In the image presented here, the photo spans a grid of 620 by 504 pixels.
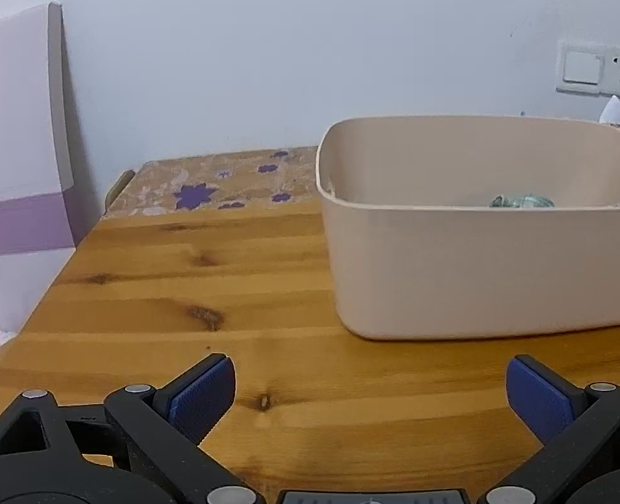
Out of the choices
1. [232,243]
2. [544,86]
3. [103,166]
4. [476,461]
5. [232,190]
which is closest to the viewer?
[476,461]

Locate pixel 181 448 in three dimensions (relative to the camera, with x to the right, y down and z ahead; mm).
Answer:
(-24, 34, 77)

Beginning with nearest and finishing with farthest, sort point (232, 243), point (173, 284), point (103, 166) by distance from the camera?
point (173, 284) → point (232, 243) → point (103, 166)

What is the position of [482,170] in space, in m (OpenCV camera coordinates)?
(0.174, -0.083, 0.456)

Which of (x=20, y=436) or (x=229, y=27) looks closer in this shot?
(x=20, y=436)

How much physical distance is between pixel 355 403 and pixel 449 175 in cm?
26.4

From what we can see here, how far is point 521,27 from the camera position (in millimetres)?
625

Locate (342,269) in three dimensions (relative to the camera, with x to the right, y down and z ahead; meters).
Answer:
(0.021, 0.011, 0.318)

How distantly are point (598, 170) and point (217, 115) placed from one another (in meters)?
0.55

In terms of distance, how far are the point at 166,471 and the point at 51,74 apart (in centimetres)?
73.4

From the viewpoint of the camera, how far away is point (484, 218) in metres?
0.26

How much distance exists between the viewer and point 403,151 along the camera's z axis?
45.5 cm

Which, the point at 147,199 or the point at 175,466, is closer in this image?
the point at 175,466

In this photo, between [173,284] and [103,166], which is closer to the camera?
[173,284]

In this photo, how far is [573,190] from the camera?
45.0 centimetres

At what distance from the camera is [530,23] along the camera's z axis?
2.031ft

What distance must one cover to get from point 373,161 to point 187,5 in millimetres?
408

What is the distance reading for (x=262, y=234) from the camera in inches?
19.97

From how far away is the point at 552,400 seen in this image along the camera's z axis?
0.333 ft

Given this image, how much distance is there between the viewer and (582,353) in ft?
1.02

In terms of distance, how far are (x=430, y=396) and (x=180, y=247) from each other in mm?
315

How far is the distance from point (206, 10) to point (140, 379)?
0.54 m

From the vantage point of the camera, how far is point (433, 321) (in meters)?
0.32
